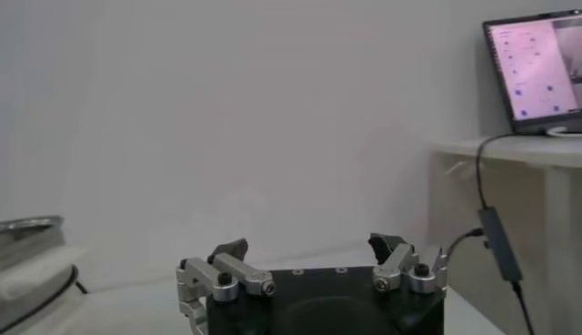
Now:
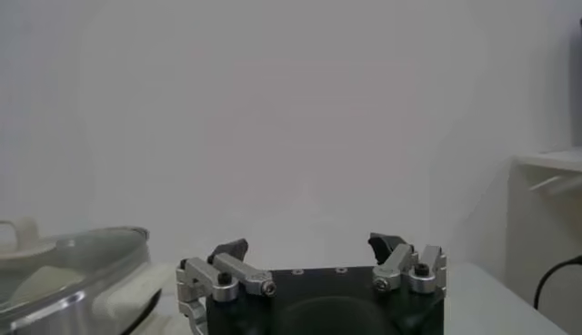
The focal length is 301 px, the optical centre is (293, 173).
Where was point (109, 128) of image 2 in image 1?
[30, 117]
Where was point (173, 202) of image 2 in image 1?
[104, 193]
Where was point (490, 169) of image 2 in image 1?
[410, 156]
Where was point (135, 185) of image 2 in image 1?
[62, 176]
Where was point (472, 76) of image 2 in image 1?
[392, 71]
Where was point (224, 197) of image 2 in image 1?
[158, 187]
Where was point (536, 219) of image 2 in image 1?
[450, 201]
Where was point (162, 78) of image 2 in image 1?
[88, 65]
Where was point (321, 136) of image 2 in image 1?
[254, 125]
